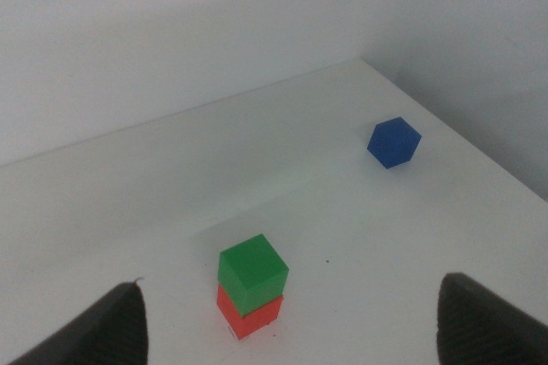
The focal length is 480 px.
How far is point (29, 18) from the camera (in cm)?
52.8
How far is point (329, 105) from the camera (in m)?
0.779
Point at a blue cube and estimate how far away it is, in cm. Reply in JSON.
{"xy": [395, 141], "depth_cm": 68.8}
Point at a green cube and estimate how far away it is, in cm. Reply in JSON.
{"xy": [253, 269], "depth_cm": 45.1}
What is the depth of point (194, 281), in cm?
54.9
